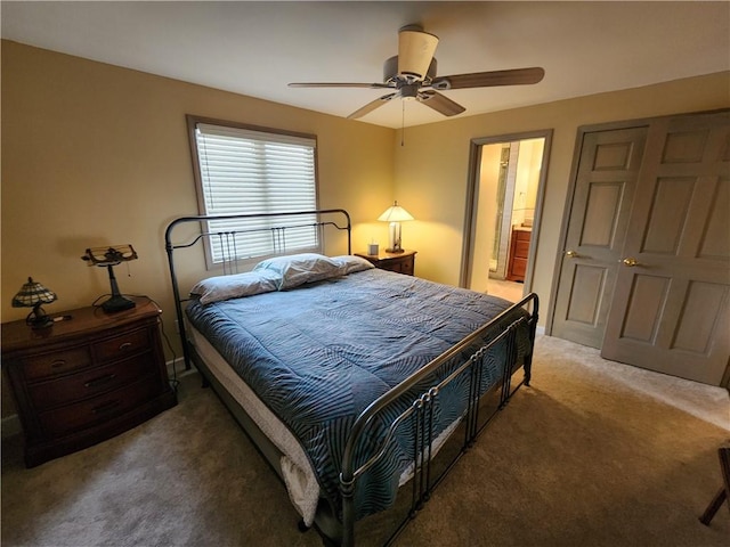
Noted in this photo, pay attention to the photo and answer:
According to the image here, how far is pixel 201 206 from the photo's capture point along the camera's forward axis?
9.00ft

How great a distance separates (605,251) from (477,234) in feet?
4.77

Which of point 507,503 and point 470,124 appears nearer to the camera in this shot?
point 507,503

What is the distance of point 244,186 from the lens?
3.01 m

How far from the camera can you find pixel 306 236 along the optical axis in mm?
3600

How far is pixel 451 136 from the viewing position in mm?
3859

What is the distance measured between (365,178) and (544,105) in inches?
83.4

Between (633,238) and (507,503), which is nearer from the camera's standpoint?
(507,503)

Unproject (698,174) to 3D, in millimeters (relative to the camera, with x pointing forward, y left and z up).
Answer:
(2357, -2565, 759)

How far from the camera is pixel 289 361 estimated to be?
5.16ft

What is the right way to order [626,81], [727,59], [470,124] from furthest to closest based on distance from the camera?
[470,124], [626,81], [727,59]

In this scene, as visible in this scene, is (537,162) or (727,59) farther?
(537,162)

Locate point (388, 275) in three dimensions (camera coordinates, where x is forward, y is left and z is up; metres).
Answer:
(3.22, -0.25, -0.02)

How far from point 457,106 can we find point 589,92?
1.59 meters

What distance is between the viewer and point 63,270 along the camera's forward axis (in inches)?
85.0

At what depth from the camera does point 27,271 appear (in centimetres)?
204

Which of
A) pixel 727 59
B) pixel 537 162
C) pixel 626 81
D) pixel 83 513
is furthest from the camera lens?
pixel 537 162

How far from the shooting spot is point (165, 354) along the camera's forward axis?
8.93ft

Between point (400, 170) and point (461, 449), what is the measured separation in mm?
3658

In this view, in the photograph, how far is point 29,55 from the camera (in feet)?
6.21

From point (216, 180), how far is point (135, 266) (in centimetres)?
99

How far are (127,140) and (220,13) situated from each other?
1.31m

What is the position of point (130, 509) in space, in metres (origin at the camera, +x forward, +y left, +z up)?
(1.58, 1.21, -1.22)
